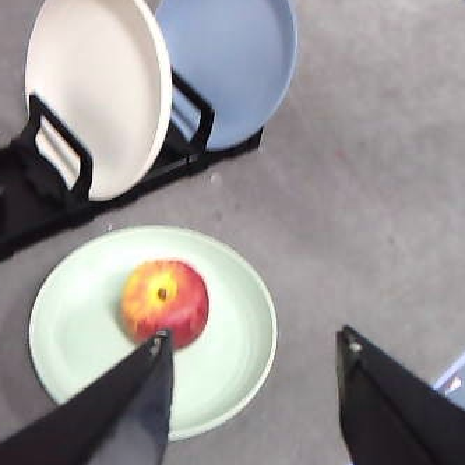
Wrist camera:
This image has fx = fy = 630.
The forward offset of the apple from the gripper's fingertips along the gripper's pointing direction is 329 millimeters.
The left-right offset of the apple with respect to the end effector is 72 millimeters left.
